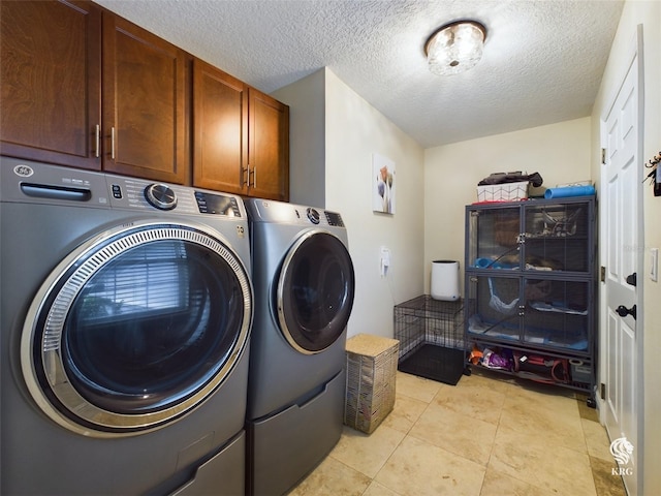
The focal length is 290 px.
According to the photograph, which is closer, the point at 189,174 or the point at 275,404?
the point at 275,404

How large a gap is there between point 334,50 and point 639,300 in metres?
1.92

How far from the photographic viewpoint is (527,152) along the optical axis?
9.05 feet

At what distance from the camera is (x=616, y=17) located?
1419 millimetres

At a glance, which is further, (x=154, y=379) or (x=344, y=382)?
(x=344, y=382)

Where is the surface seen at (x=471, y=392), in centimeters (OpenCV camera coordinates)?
(108, 110, 219)

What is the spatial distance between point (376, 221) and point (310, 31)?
1387 millimetres

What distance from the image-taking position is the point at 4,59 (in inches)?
39.0

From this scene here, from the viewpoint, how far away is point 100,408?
73cm

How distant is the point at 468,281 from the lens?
256 cm

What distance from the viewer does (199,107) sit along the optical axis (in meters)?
1.55

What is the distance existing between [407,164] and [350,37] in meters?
1.55

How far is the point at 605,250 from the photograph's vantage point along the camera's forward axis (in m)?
1.81

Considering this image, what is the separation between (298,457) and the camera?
1.33 metres

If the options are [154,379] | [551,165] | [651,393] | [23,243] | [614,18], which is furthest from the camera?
[551,165]

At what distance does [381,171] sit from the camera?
2.47 metres

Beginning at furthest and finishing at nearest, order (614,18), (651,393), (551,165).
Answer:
(551,165) → (614,18) → (651,393)

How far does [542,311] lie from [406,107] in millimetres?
2021

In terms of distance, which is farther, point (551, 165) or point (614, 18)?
point (551, 165)

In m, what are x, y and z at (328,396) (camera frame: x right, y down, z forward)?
(-0.01, 0.78, 1.50)

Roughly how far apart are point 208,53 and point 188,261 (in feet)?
4.89

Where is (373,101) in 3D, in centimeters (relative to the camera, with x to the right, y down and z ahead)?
(35, -118, 230)

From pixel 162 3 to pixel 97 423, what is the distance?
1.74 metres
